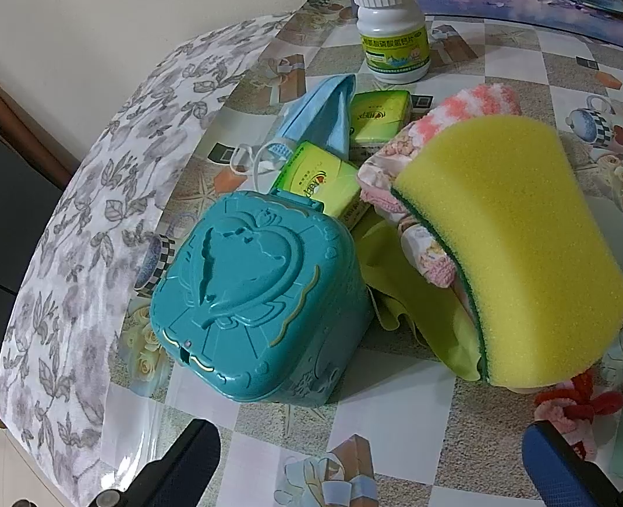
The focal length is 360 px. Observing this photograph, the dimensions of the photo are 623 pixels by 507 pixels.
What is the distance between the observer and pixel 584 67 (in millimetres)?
256

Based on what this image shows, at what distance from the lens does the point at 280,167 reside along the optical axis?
0.292 m

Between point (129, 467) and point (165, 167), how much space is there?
0.958ft

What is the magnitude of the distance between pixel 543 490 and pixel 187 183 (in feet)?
1.042

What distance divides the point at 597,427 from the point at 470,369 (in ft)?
0.269

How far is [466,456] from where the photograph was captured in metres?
0.149

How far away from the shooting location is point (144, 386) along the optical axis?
235 millimetres

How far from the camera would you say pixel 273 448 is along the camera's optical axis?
18.7cm

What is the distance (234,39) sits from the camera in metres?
0.498

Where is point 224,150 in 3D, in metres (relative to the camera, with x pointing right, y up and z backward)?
(-0.083, 0.098, -0.320)

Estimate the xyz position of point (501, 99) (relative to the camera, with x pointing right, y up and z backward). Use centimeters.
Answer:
(9.6, 8.8, -16.0)

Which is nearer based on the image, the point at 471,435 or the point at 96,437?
the point at 471,435

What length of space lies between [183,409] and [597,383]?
263mm

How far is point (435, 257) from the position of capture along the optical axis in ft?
0.482

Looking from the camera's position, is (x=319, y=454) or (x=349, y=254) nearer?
(x=349, y=254)

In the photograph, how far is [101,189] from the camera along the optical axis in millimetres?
410

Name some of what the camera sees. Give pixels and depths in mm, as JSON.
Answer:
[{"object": "teal plastic case", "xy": [254, 299], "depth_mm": 132}, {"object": "pink-and-white fluffy cloth", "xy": [464, 107], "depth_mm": 161}, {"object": "big yellow sponge", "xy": [516, 247], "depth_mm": 101}, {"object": "green cloth", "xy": [417, 294], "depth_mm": 190}, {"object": "blue mask", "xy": [321, 113], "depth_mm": 245}, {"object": "white pill bottle", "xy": [391, 28], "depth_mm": 253}]

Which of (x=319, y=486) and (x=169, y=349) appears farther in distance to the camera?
(x=319, y=486)
